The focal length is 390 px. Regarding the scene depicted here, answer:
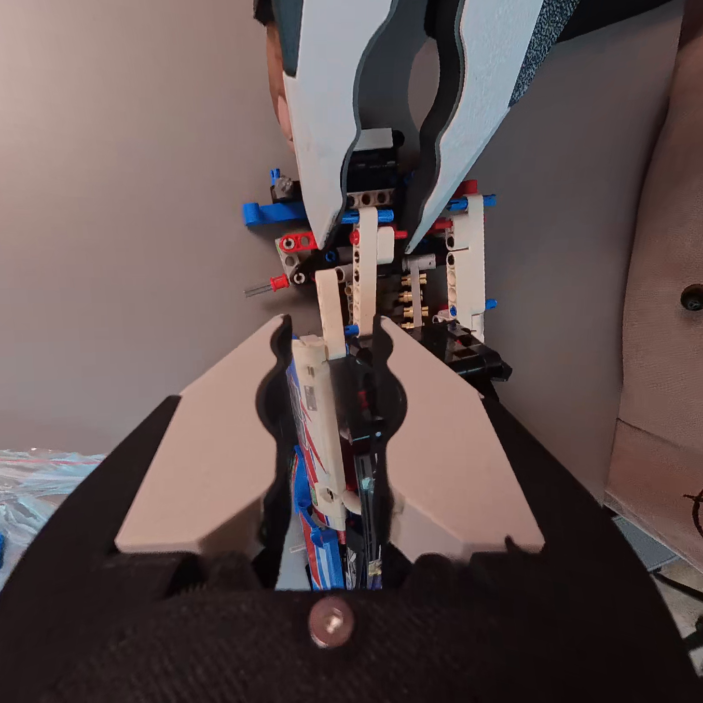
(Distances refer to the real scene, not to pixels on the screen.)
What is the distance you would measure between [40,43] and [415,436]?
0.211 m

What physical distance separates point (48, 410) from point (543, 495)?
0.213 m

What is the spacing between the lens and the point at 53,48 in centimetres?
15.5

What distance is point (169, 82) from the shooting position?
0.560 ft

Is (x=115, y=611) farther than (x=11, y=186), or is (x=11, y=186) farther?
(x=11, y=186)

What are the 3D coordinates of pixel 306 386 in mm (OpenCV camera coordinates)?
(-21, 16, 177)

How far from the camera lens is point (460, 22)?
119 mm

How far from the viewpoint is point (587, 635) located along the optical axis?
0.053 metres

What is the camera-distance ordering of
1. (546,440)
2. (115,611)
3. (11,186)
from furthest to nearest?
(546,440) → (11,186) → (115,611)

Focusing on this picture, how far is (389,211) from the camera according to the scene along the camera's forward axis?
0.162 meters

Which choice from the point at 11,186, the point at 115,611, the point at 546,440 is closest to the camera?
the point at 115,611

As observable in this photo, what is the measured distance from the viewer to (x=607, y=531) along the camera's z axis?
6.7cm

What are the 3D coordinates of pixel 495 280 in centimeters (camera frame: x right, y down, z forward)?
(8.9, -4.4, 24.7)

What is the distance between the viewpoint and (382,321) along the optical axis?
0.423 feet

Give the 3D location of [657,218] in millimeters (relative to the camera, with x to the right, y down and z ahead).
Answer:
(193, -84, 256)

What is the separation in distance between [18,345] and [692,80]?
396 millimetres

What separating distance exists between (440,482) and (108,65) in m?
0.209

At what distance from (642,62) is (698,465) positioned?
24.9 cm

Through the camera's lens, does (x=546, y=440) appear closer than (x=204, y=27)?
No

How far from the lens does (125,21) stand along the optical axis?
0.161m

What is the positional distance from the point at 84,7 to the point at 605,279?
31.9cm

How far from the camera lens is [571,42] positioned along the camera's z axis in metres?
0.228
